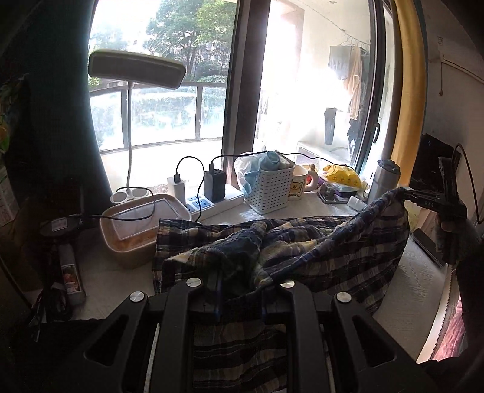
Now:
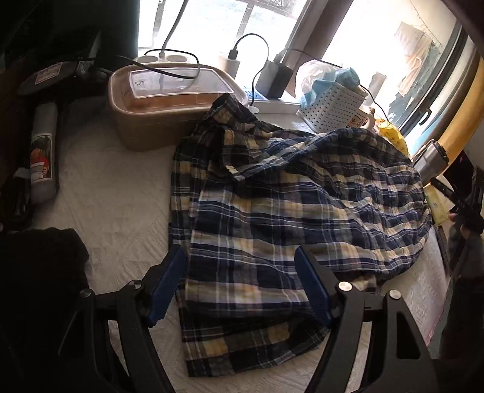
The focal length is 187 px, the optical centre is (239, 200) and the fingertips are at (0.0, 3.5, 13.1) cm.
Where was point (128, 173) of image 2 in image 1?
[127, 284]
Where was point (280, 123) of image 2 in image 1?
[229, 219]
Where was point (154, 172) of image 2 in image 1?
[143, 281]
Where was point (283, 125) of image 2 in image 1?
[231, 220]
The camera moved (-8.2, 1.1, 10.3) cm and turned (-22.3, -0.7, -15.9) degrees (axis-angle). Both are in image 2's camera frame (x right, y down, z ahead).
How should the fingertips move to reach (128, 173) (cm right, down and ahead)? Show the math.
Match in image 1: (127, 284)
Lens distortion: too large to triangulate
Estimated depth ~ 16.3 cm
Right of the camera ~ -11.3 cm
Down from the camera ~ -2.7 cm
Offset = (right, down, depth) - fingertips = (-11.3, -2.7, 16.3) - (0.0, 3.5, 13.1) = (-11.3, -6.2, 3.2) cm
Between the fingers? no
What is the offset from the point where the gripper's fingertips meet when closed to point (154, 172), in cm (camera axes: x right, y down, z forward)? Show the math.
Match in image 1: (143, 281)
Lens distortion: too large to triangulate
Estimated depth ~ 17.5 cm
Right of the camera ~ -8.7 cm
Down from the camera ~ -2.9 cm
Offset = (right, down, depth) - fingertips = (-8.7, -2.9, 17.5) - (0.0, 3.5, 13.1) = (-8.7, -6.4, 4.4) cm
Between the fingers? no
